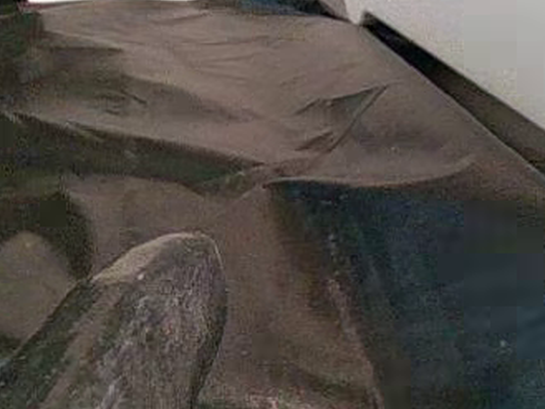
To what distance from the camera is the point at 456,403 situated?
0.172m

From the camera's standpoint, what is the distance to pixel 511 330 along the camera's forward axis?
0.611 ft

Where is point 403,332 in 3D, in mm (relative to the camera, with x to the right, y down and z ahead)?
(37, 36, 191)

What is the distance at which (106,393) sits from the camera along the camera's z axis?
0.070 m

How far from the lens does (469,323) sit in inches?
7.47

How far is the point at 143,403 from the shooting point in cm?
7.5

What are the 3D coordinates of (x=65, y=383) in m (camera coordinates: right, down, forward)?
(-0.019, 0.017, 0.068)

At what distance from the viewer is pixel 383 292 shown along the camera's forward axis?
0.202m

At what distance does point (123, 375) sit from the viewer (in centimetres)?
7.1

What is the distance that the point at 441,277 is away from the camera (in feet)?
0.668

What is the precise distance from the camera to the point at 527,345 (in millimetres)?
182
